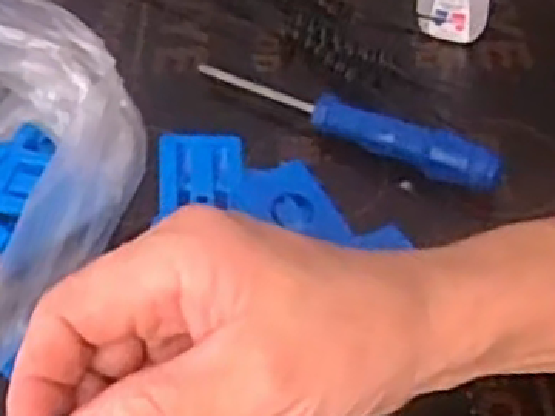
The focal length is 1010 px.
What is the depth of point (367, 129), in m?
0.453
